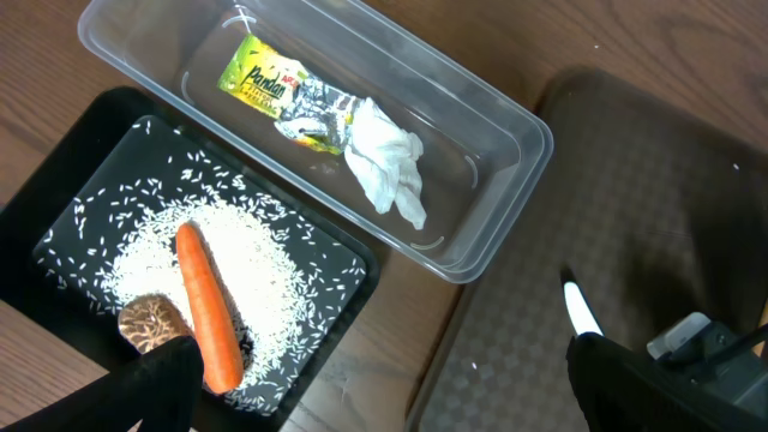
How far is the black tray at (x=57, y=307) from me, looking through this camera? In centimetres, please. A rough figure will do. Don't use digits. Thirty-two centimetres.
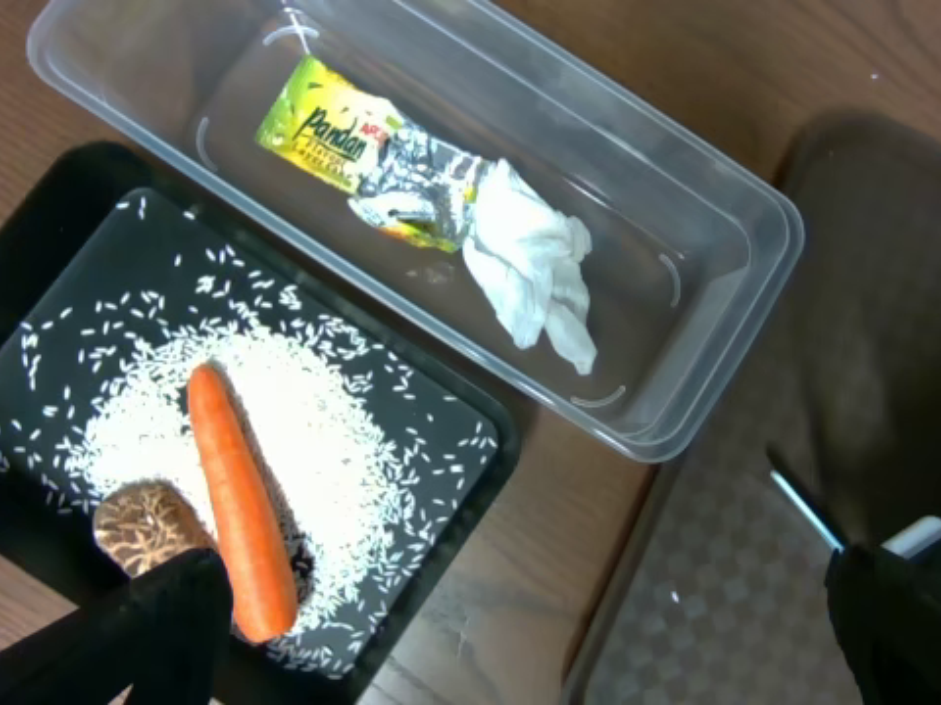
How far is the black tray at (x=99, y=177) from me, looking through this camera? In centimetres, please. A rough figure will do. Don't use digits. Thirty-five centimetres.
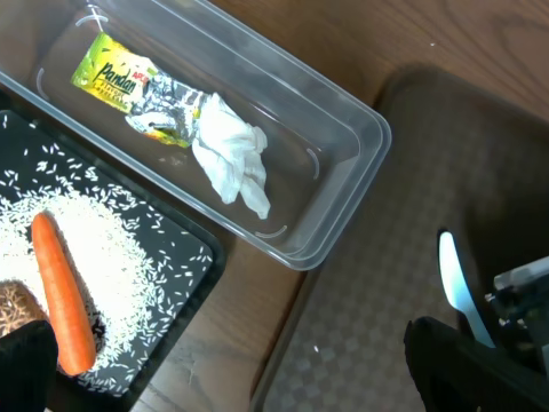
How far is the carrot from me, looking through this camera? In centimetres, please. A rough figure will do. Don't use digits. Thirty-one centimetres.
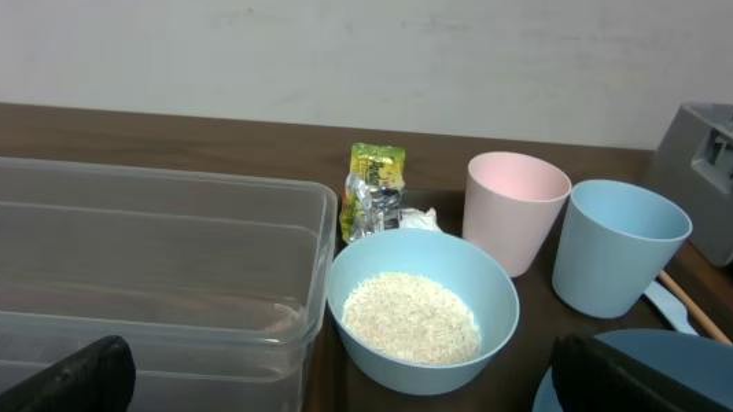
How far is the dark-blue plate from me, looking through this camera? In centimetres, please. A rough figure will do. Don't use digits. Twenty-five centimetres.
